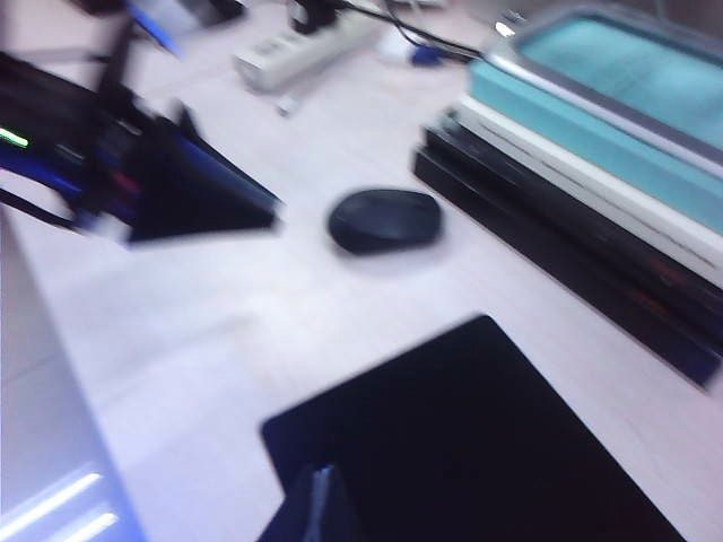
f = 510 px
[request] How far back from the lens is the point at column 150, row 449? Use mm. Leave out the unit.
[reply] 327
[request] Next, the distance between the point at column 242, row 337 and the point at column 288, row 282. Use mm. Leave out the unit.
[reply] 58
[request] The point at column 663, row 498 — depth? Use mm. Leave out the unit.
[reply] 289
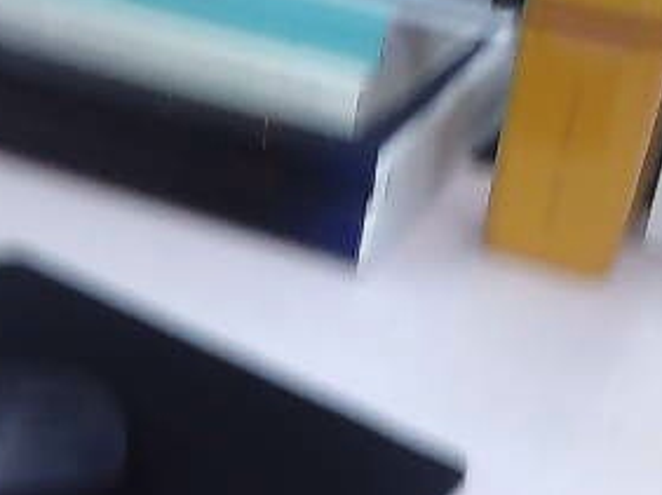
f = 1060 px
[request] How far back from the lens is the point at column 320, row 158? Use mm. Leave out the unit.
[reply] 456
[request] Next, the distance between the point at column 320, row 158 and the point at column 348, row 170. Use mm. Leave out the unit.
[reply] 14
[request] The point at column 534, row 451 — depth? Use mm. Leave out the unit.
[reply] 366
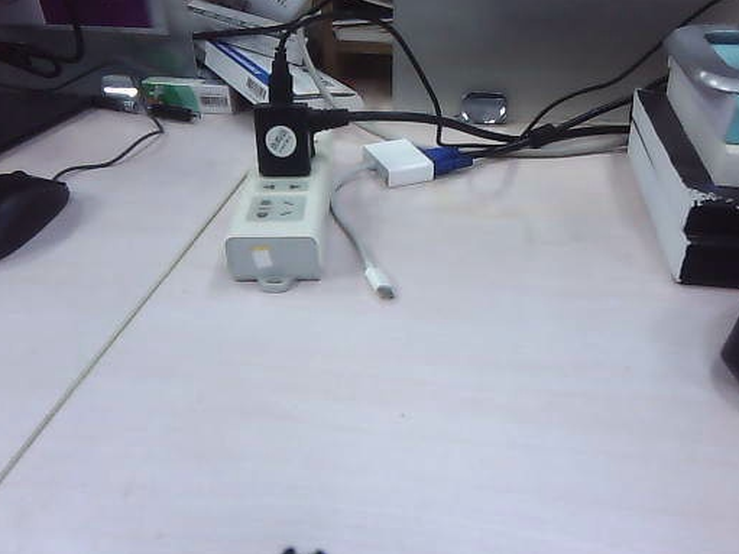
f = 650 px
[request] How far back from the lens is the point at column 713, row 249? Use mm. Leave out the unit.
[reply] 241
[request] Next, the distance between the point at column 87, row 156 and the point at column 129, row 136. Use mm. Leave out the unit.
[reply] 30
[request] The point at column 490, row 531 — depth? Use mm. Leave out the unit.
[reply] 163
